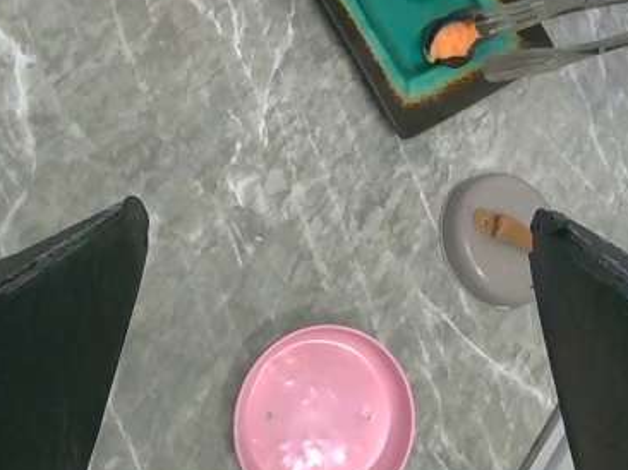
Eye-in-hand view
To be in line with the teal tray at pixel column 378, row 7, the fingertips should slide 1.4 cm to the right.
Horizontally, the pink lid at pixel column 325, row 407 is offset from the gripper to the left.
For the fingertips to be even with the pink lid at pixel column 325, row 407, the arm must advance 5.9 cm.
In the pointing direction, the distance still to close between the jaws and the teal tray is 36.0 cm.
